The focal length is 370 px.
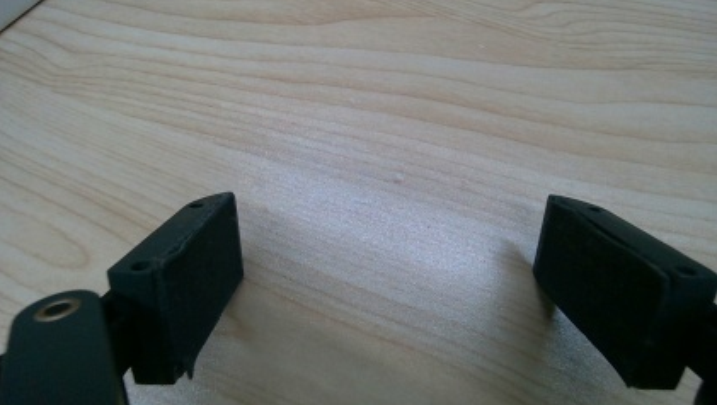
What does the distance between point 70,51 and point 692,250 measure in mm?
219

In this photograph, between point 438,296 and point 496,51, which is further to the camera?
point 496,51

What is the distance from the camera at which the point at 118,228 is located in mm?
106

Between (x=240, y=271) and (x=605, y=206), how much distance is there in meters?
0.108

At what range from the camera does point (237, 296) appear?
3.86 inches

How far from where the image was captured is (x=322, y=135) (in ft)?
0.400

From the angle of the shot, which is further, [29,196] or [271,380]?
[29,196]

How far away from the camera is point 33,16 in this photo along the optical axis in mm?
148

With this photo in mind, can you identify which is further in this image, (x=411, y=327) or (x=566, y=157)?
(x=566, y=157)

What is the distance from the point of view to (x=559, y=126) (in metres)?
0.125

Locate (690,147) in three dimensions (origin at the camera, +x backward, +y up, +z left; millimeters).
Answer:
(-121, 18, -109)

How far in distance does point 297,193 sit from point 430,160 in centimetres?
4.3

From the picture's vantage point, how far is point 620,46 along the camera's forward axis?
0.143m

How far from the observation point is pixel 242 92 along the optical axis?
13.0 cm

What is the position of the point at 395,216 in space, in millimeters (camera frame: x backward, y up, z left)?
(-109, -4, -11)

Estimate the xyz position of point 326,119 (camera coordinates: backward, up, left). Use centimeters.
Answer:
(-12.5, 2.8, 1.1)

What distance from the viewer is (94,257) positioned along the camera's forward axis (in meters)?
0.102

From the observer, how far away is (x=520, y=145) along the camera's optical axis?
0.121 metres

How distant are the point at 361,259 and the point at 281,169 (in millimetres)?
38

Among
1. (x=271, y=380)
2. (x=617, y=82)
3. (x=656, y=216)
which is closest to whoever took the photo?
(x=271, y=380)

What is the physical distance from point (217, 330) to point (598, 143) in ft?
0.426

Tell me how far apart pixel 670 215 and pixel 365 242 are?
92mm

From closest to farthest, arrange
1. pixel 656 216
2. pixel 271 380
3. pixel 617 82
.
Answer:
pixel 271 380, pixel 656 216, pixel 617 82
